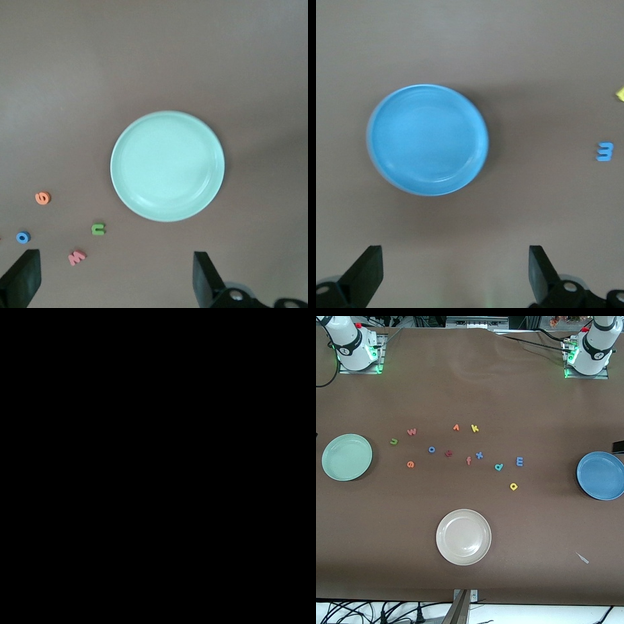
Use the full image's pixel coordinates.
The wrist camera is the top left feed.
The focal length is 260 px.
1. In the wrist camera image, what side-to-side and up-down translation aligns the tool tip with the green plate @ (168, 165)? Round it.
3 in to the right and 1 in up
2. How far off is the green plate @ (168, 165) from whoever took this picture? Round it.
19 in
